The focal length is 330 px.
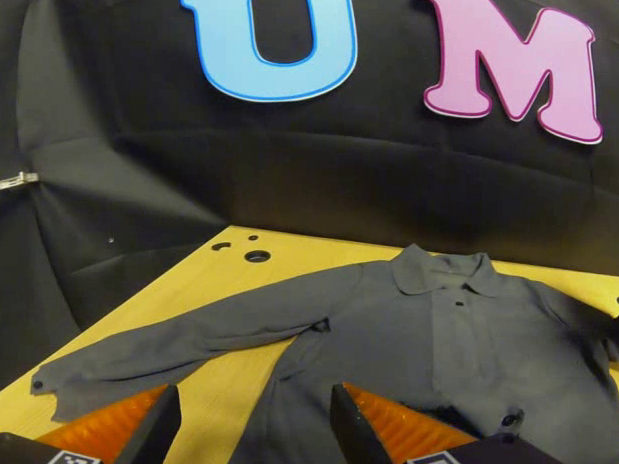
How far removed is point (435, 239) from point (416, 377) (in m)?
0.387

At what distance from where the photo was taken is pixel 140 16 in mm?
458

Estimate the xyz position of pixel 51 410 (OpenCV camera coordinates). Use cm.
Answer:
(-29.0, 23.8, 22.4)

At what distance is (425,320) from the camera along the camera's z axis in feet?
1.376

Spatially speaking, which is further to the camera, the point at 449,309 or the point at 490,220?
the point at 490,220

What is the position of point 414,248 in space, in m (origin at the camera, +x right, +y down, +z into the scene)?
(0.213, 0.035, 0.622)

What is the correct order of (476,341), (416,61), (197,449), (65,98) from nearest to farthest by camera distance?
(197,449) < (476,341) < (416,61) < (65,98)

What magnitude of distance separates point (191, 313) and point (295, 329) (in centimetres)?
15.4

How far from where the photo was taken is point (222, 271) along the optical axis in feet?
1.952

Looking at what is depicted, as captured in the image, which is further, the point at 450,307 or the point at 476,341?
the point at 450,307

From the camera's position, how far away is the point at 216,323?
407 millimetres

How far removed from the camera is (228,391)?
29.9cm

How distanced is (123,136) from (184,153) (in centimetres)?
17.6

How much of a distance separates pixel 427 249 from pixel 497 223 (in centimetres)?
16.4

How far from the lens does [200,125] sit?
59.2cm

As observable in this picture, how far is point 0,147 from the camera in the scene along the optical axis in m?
0.434

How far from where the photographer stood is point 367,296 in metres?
0.482

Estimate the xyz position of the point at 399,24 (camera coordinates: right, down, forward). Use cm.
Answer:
(16.4, -38.2, 40.5)

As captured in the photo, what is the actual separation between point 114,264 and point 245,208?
38.5 centimetres

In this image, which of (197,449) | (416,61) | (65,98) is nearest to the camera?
(197,449)

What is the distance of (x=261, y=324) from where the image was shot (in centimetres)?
40.8

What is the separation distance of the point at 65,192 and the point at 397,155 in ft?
2.401

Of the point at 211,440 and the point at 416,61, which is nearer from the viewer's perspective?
the point at 211,440
